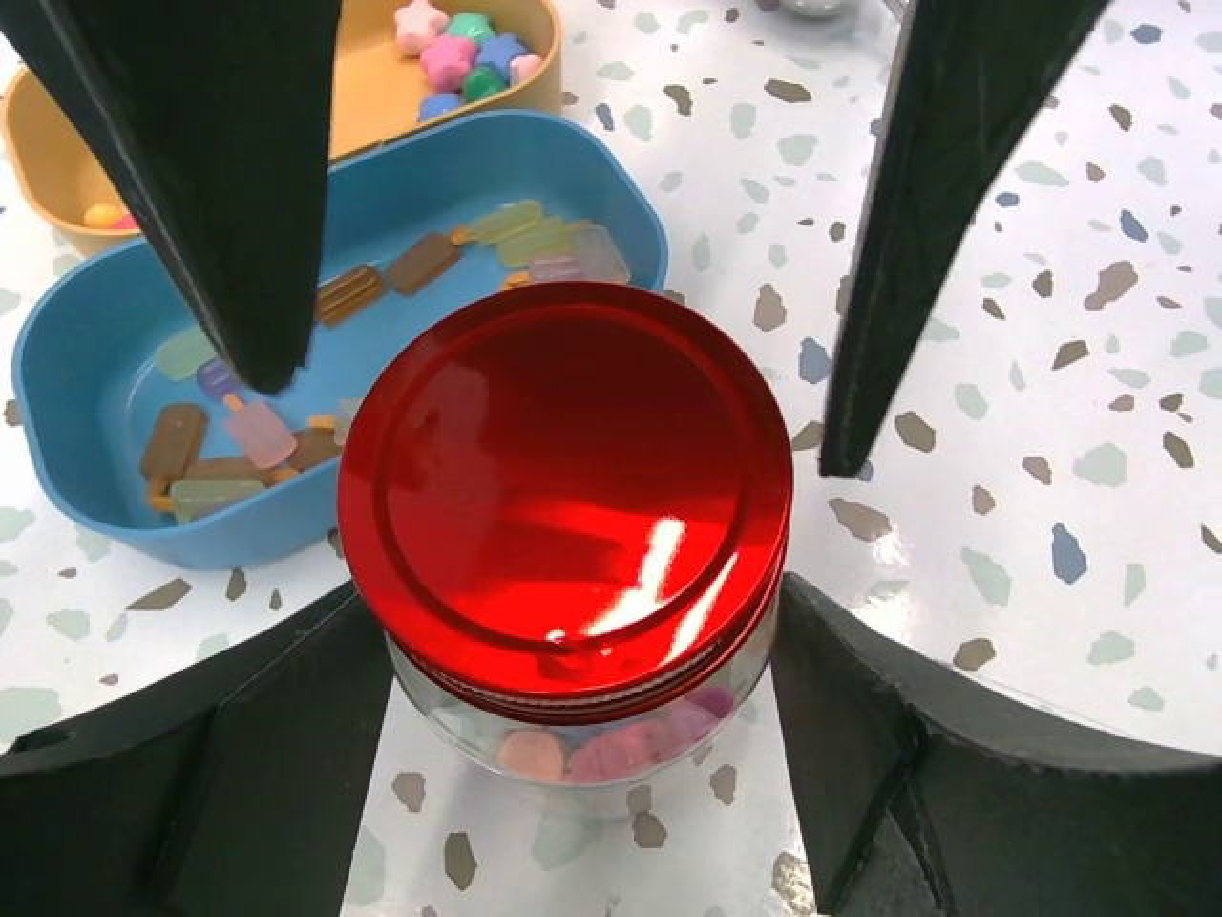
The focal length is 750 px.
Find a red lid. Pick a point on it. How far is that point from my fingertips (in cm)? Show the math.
Where the fingertips would meet: at (582, 587), depth ≈ 14.8 cm
Red lid: at (566, 472), depth ≈ 10.1 cm
Ahead = object depth - fingertip depth = 10.1 - 14.8 = -4.7 cm
Right of the fingertips ≈ 0.0 cm
Down from the fingertips ≈ -2.3 cm
Straight-line distance = √(ahead² + right² + down²) = √((-4.7)² + 0.0² + (-2.3)²) = 5.2 cm
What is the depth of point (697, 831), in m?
0.202
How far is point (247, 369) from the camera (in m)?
0.115
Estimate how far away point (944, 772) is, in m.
0.069
